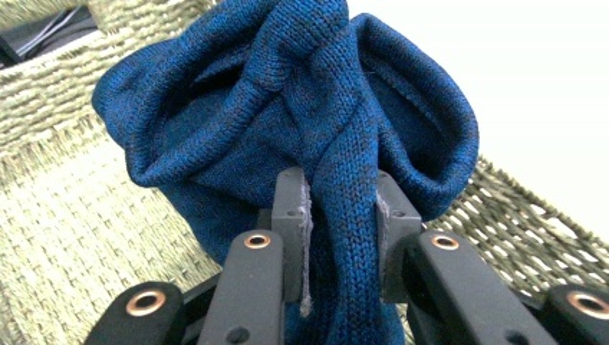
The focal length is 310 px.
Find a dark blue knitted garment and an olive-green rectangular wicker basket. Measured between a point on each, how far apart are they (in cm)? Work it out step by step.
Dark blue knitted garment: pixel (287, 122), depth ~ 10.0 cm
Olive-green rectangular wicker basket: pixel (63, 216), depth ~ 24.7 cm
Gap in the image plane ~ 19.4 cm
Depth gap = 24.7 - 10.0 = 14.7 cm
Straight-line distance = sqrt(gap in the image plane**2 + depth gap**2) = sqrt(19.4**2 + 14.7**2) = 24.3 cm
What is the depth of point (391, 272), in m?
0.079
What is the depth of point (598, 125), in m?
0.311
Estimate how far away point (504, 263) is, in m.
0.181
